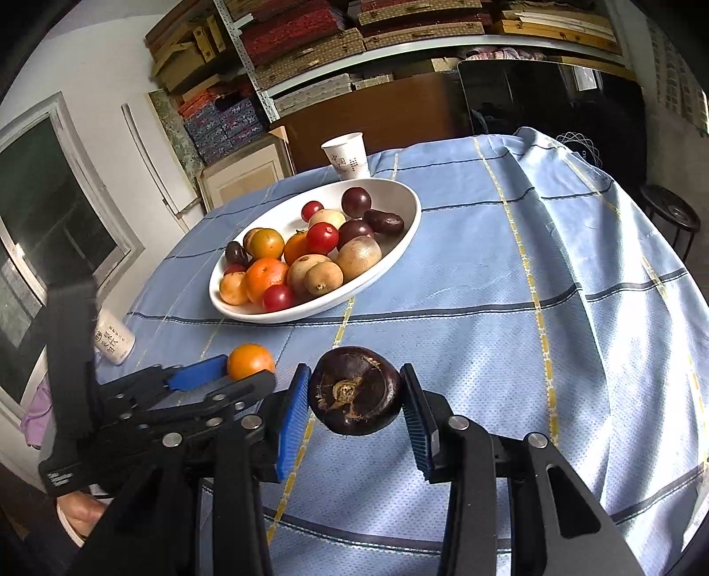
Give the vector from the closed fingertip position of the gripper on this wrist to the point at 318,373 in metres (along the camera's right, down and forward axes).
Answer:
(-0.018, -0.005, -0.013)

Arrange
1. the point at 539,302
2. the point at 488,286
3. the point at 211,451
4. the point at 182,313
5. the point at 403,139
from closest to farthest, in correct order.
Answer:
the point at 211,451 < the point at 539,302 < the point at 488,286 < the point at 182,313 < the point at 403,139

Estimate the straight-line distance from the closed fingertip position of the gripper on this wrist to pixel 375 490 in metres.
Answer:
0.07

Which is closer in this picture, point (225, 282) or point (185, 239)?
point (225, 282)

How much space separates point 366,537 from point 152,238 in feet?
5.32

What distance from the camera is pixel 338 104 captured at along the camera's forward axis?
102.1 centimetres

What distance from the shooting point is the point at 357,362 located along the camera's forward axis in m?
0.12

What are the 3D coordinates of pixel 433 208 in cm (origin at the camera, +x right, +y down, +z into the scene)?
(9.5, -11.7, 31.5)

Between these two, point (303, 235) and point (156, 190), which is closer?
point (303, 235)

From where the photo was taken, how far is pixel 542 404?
0.13m

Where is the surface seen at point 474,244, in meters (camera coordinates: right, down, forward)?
(0.117, -0.057, 0.248)

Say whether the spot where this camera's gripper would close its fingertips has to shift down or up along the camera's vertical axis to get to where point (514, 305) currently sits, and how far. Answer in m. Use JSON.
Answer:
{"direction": "up", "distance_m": 0.034}

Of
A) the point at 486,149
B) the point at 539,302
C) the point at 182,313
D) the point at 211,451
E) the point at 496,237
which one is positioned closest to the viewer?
the point at 211,451

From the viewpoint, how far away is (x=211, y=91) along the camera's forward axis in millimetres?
1095

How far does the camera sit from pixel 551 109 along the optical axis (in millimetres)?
725

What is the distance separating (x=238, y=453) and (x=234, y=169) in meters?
1.57

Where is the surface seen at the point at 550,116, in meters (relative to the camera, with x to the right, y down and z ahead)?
(0.842, -0.806, 0.749)

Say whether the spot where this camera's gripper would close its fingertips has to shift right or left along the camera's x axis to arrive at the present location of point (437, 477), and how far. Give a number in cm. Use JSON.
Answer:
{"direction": "right", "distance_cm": 2.2}

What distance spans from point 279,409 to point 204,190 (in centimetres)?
172.0

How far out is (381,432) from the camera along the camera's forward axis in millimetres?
158

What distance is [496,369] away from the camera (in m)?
0.16

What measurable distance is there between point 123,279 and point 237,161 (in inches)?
34.37

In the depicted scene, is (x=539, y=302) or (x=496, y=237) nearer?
(x=539, y=302)

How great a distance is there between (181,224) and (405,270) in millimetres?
1596

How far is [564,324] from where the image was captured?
0.506 feet

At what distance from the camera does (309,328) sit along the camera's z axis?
241 mm

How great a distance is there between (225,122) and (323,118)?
643 millimetres
